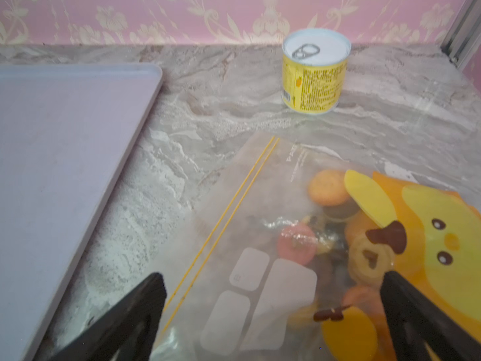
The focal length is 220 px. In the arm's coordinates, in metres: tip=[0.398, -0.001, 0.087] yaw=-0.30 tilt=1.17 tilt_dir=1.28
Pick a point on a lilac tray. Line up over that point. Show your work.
Lilac tray: at (47, 123)
Going straight down, the gripper lands at: (272, 304)
Error right in the image ≈ -0.265 m
Error up in the image ≈ 0.174 m
Image right, in the arm's axes = (cos(yaw), sin(yaw)) = (cos(-0.30), sin(-0.30)) = (0.955, -0.296)
Image up, in the arm's axes = (-sin(yaw), cos(yaw)) = (0.296, 0.955)
Move = error right × image right + error up × image up = -0.265 × (0.955, -0.296) + 0.174 × (0.296, 0.955) = (-0.202, 0.245) m
New position = tip + move = (0.398, -0.001) + (-0.202, 0.245) = (0.196, 0.244) m
Distance to move = √((-0.202)² + 0.245²) = 0.318 m
Lined up to begin with (within 0.02 m)? 0.318 ≥ 0.02, so no
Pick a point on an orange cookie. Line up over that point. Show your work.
Orange cookie: at (328, 192)
Going straight down, the gripper lands at: (272, 304)
Error right in the image ≈ 0.046 m
Error up in the image ≈ 0.077 m
Image right, in the arm's axes = (cos(yaw), sin(yaw)) = (cos(-0.30), sin(-0.30)) = (0.955, -0.296)
Image up, in the arm's axes = (-sin(yaw), cos(yaw)) = (0.296, 0.955)
Move = error right × image right + error up × image up = 0.046 × (0.955, -0.296) + 0.077 × (0.296, 0.955) = (0.067, 0.060) m
New position = tip + move = (0.398, -0.001) + (0.067, 0.060) = (0.465, 0.059) m
Distance to move = √(0.067² + 0.060²) = 0.090 m
Lined up to begin with (within 0.02 m)? 0.090 ≥ 0.02, so no
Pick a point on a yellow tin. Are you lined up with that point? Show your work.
Yellow tin: at (317, 49)
Going straight down, the gripper lands at: (272, 304)
Error right in the image ≈ 0.048 m
Error up in the image ≈ 0.216 m
Image right, in the arm's axes = (cos(yaw), sin(yaw)) = (cos(-0.30), sin(-0.30)) = (0.955, -0.296)
Image up, in the arm's axes = (-sin(yaw), cos(yaw)) = (0.296, 0.955)
Move = error right × image right + error up × image up = 0.048 × (0.955, -0.296) + 0.216 × (0.296, 0.955) = (0.110, 0.192) m
New position = tip + move = (0.398, -0.001) + (0.110, 0.192) = (0.508, 0.191) m
Distance to move = √(0.110² + 0.192²) = 0.221 m
Lined up (within 0.02 m)? 0.221 ≥ 0.02, so no
